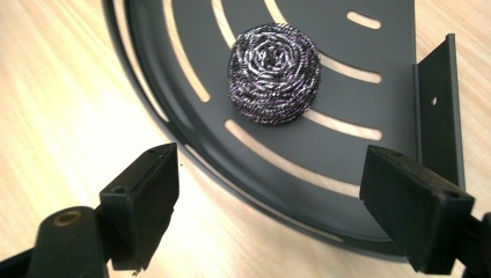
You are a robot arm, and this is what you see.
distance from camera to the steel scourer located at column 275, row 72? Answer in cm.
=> around 14.5 cm
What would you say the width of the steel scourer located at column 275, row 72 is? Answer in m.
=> around 0.054 m
